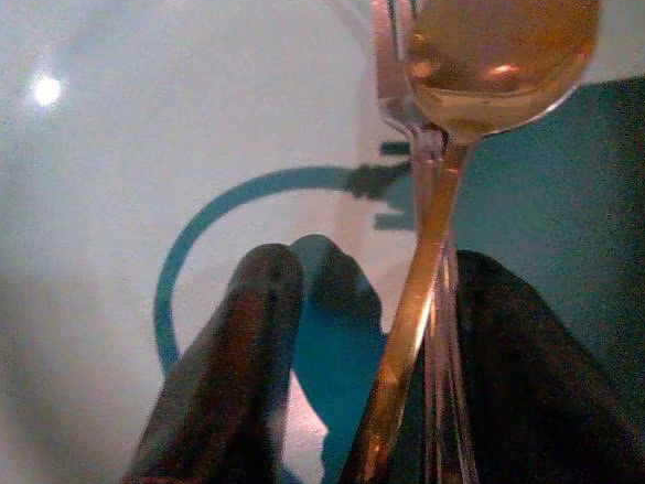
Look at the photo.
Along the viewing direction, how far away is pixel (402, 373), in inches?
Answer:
3.0 in
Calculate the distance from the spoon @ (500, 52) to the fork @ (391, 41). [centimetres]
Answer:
2.8 cm
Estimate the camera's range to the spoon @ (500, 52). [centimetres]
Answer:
9.4 cm
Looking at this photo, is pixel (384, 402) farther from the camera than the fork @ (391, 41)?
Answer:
no
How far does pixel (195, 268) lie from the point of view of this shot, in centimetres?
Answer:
11.8 cm
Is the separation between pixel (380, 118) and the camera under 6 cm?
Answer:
no
